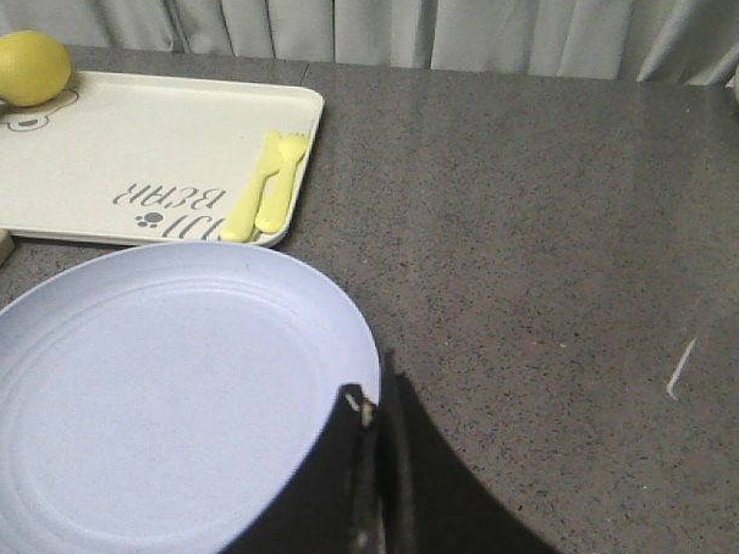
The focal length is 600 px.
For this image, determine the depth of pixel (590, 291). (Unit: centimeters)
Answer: That's 42.3 centimeters.
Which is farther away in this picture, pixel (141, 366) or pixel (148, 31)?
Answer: Pixel (148, 31), by depth.
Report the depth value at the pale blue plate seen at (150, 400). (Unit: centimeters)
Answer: Depth: 34.4 centimeters.
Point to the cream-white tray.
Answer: (126, 144)
